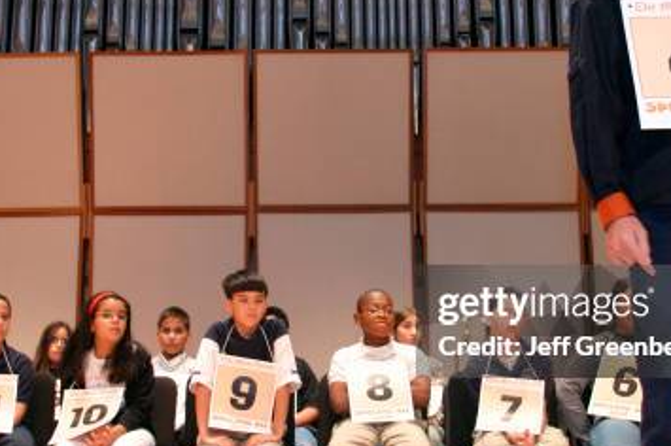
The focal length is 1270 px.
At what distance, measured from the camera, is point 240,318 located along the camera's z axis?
537 centimetres

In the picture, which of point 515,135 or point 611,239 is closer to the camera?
point 611,239

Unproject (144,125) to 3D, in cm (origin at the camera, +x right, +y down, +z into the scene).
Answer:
(-111, -56, 729)

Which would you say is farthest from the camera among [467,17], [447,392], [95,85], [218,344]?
[467,17]

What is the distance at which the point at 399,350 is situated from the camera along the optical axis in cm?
578

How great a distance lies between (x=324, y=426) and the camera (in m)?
5.45

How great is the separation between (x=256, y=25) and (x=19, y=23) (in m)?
1.58

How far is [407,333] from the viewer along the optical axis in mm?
6418

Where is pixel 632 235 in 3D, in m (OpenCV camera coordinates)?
(0.56, 0.02, 2.40)

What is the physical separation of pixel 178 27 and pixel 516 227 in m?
2.73

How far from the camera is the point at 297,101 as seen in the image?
7.29 meters

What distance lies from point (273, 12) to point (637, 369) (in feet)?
21.5

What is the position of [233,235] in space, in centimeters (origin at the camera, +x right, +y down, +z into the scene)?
(-60, 7, 738)

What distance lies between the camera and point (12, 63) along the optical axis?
7.20 meters

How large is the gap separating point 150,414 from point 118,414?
13 centimetres

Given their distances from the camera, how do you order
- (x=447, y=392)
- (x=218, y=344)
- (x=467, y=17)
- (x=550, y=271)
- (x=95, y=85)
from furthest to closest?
(x=467, y=17)
(x=95, y=85)
(x=218, y=344)
(x=447, y=392)
(x=550, y=271)

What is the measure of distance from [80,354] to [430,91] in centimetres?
279

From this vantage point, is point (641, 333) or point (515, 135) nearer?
point (641, 333)

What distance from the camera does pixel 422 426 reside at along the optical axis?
212 inches

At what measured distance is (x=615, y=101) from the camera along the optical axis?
2510mm

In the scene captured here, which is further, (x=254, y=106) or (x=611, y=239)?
(x=254, y=106)

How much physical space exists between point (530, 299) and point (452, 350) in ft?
0.54

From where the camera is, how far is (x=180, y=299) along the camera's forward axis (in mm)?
7294
